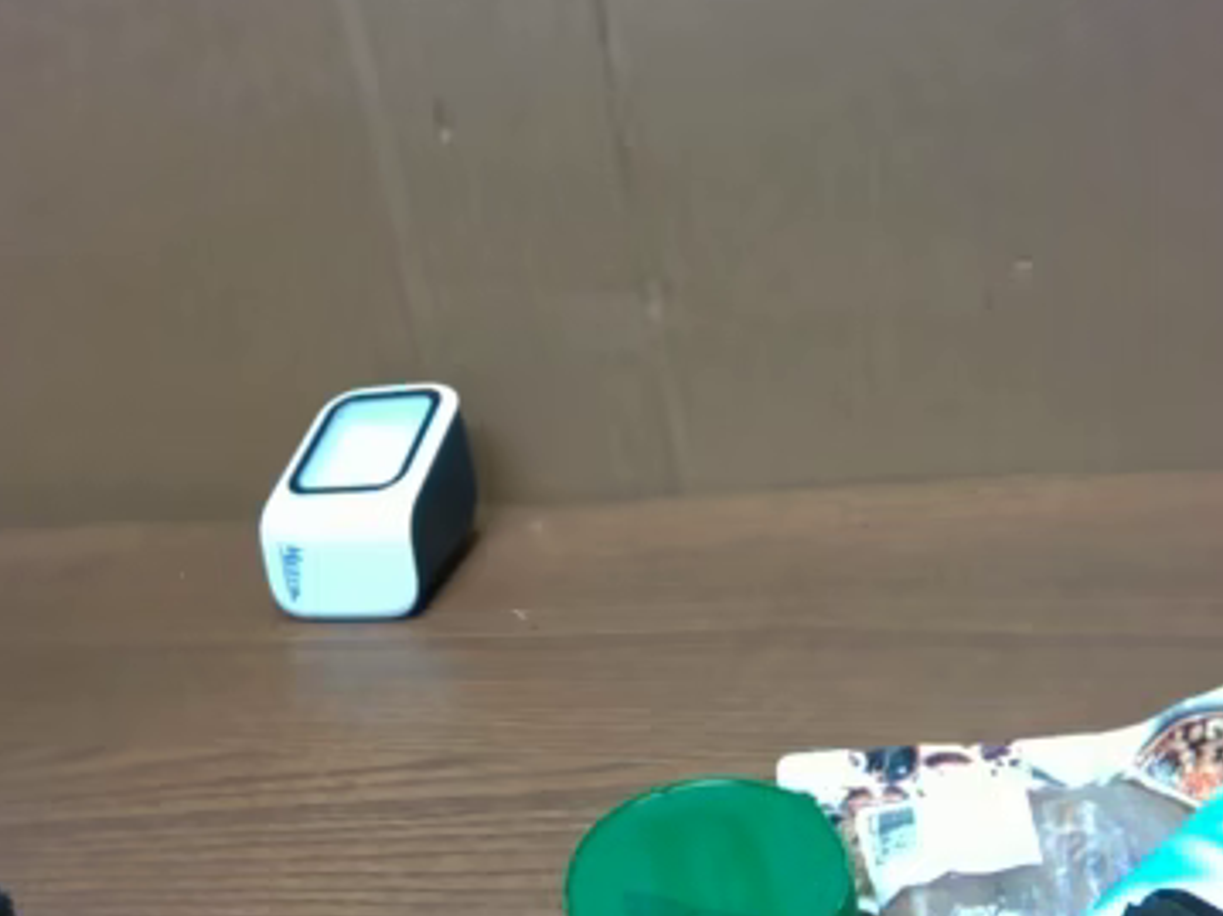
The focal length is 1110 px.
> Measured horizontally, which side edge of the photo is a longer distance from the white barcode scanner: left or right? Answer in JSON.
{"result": "right"}
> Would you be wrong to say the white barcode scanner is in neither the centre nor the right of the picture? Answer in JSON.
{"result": "no"}
